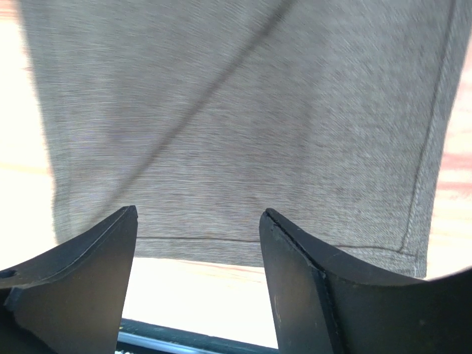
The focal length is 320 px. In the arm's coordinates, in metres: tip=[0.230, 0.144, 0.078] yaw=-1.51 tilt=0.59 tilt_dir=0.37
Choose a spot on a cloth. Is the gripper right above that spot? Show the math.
Cloth: at (241, 127)
Where the gripper would land: (217, 173)
Offset right in the image: about 0.015 m
Offset up in the image: about 0.031 m
Image right, in the arm's axes = (cos(yaw), sin(yaw)) = (cos(-1.51), sin(-1.51)) = (0.061, -0.998)
Image up, in the arm's axes = (-sin(yaw), cos(yaw)) = (0.998, 0.061)
Move = offset right * image right + offset up * image up = 0.015 * (0.061, -0.998) + 0.031 * (0.998, 0.061) = (0.032, -0.013) m
Goal = tip + move = (0.230, 0.144) + (0.032, -0.013) = (0.262, 0.131) m
Length of the move = sqrt(0.032^2 + (-0.013)^2) = 0.035 m
Lined up (within 0.02 m)? 0.035 >= 0.02, so no
